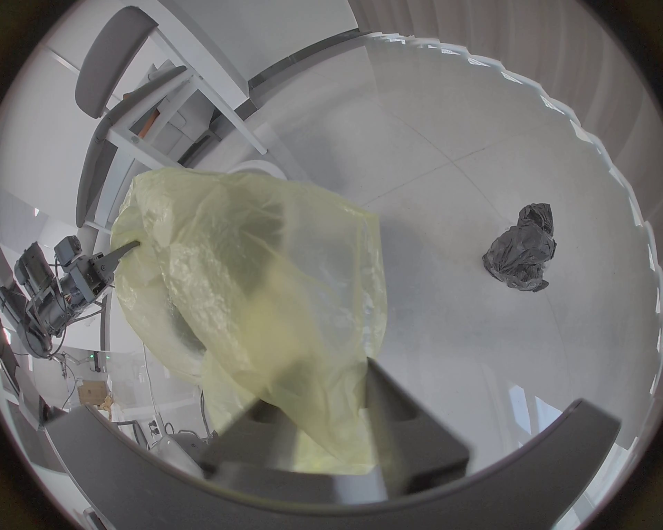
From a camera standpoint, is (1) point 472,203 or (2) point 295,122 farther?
(2) point 295,122

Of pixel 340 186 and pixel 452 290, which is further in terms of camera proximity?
pixel 340 186

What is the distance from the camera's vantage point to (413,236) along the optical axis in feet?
1.075

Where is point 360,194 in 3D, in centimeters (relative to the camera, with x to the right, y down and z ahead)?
(6.8, -16.6, 39.7)

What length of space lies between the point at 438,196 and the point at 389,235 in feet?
0.454

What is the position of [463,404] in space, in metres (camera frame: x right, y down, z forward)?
(0.227, 0.238, 0.214)

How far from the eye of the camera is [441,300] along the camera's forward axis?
11.05 inches

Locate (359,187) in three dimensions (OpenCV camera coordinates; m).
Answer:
(0.067, -0.187, 0.403)

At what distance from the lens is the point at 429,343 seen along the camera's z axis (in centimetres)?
26.9

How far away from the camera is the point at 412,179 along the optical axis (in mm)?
358

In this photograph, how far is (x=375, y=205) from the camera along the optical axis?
376 mm

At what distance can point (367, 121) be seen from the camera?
18.14 inches

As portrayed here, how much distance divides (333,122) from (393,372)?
2.396 ft

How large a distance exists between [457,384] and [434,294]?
0.166m

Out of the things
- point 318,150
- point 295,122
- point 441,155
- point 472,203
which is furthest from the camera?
point 295,122

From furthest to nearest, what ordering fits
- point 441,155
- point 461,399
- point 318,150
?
point 318,150, point 441,155, point 461,399

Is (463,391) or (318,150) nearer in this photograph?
(463,391)

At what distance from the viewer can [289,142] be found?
1.867 feet

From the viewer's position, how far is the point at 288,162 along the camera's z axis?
0.534 m

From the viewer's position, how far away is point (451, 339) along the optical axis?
25.7 cm

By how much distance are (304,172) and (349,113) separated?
0.955 feet

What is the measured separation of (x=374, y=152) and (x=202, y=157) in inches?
47.60

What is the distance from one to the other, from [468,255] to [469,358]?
7.17 inches
